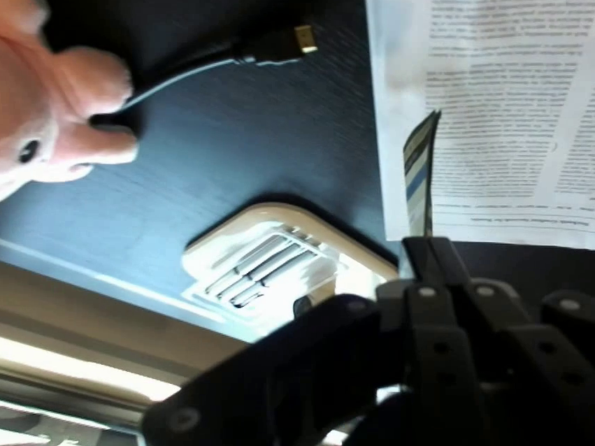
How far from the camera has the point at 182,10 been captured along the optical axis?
288mm

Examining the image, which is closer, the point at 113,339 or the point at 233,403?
the point at 233,403

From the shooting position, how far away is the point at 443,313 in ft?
0.381

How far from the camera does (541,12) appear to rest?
0.834 ft

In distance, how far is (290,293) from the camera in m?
0.503

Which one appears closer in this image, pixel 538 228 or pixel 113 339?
pixel 538 228

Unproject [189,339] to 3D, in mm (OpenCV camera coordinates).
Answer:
(-141, 153, 688)

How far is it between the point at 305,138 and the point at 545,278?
0.867 feet

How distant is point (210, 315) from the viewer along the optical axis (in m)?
0.621

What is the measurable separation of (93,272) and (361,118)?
0.369 m

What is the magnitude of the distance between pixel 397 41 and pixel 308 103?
0.233ft

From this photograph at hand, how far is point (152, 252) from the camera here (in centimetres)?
51.3

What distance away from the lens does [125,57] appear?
321 millimetres

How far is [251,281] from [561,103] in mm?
307

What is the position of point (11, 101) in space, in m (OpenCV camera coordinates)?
(-0.146, -0.063, 0.276)

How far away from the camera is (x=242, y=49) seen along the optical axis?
292 millimetres

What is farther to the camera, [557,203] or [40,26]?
[557,203]

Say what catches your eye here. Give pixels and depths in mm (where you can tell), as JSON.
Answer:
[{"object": "striped paper", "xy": [419, 172]}, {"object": "large white printed sheet", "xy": [557, 109], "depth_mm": 301}]
